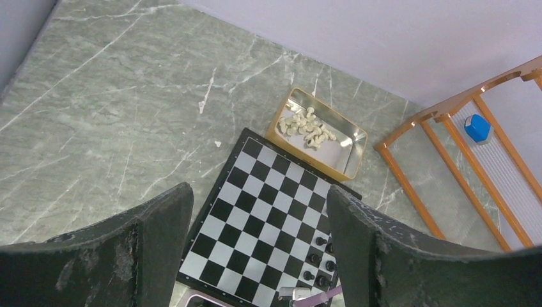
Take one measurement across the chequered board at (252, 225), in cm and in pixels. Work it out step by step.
Actual span: about 24.5 cm
Endpoints: (206, 201), (324, 264)
Span in pixels = sqrt((324 - 206)^2 + (264 - 201)^2) = 134 px
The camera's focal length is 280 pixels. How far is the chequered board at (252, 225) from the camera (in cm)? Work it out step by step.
Distance from the camera = focal length * actual span / span in pixels = 280 * 24.5 / 134 = 51.2 cm
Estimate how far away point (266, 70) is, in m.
0.592
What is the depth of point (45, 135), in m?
0.416
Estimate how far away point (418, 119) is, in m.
0.628
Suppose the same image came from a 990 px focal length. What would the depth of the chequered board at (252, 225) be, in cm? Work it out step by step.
Distance from the camera = focal length * actual span / span in pixels = 990 * 24.5 / 134 = 181.0 cm
